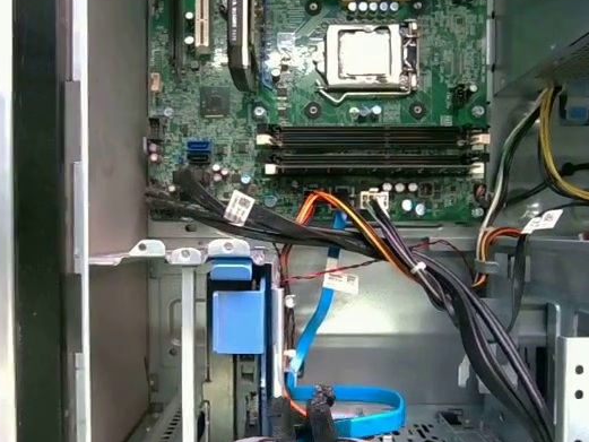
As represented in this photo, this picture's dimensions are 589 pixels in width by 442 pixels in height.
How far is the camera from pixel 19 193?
0.540 feet

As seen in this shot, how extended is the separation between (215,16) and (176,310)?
21.8 centimetres

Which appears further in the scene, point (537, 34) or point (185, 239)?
point (185, 239)

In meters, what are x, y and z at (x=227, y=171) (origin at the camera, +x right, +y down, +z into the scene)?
(-0.047, -0.035, 0.317)

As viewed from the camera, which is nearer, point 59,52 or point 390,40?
point 59,52

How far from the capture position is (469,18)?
1.088 feet

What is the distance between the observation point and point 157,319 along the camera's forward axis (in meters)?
0.33

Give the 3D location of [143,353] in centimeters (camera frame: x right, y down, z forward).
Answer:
(-10.9, 9.5, 31.3)

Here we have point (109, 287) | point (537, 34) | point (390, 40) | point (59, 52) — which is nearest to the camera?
point (59, 52)

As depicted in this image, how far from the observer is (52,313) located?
165mm

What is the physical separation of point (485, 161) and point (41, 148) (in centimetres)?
26.8

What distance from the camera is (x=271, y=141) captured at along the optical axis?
309 millimetres

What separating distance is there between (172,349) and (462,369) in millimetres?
206

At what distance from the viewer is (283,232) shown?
0.853 feet

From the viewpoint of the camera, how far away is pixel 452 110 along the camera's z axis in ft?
1.08

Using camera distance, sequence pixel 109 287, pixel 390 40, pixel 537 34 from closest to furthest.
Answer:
pixel 109 287 < pixel 537 34 < pixel 390 40

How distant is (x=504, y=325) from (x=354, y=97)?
0.18m

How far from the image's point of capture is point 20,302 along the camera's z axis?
0.539ft

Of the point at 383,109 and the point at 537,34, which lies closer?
the point at 537,34

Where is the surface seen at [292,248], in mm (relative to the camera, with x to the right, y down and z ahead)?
(-2, 18, 298)

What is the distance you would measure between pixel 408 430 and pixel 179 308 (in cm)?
19.0

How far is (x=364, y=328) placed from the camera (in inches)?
13.46

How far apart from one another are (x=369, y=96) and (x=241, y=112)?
0.09 meters
